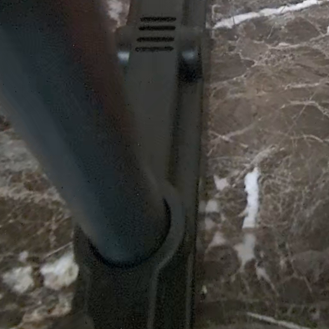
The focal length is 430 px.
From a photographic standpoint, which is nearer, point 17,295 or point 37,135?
point 37,135

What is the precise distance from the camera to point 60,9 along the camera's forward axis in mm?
69

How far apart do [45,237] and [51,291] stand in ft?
0.065

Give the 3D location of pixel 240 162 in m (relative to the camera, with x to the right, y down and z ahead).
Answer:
(0.034, -0.001, 0.194)

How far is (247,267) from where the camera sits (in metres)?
0.172

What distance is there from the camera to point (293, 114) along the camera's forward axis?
0.202 m

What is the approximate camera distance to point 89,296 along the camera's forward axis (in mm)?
139

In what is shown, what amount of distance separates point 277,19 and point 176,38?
8.0cm

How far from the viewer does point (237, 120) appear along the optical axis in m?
0.205

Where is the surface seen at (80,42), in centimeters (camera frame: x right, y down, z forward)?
(-1.3, -1.9, 7.5)

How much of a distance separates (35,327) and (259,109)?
0.383ft

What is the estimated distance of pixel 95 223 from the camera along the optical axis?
0.399 ft

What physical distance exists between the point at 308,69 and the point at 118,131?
0.150 meters

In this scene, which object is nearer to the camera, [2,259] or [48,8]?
[48,8]

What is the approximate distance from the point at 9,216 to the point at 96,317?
7.9 cm

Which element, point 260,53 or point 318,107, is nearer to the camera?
point 318,107

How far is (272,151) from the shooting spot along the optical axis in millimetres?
194

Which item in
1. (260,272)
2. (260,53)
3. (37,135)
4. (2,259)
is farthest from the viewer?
(260,53)

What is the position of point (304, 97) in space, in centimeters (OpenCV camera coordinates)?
(6.9, -3.0, 20.5)

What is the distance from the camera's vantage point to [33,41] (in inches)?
2.80

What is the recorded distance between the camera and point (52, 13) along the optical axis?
0.068 meters

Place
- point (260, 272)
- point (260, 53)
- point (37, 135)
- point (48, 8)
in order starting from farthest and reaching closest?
point (260, 53) > point (260, 272) > point (37, 135) > point (48, 8)

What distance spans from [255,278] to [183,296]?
0.132ft
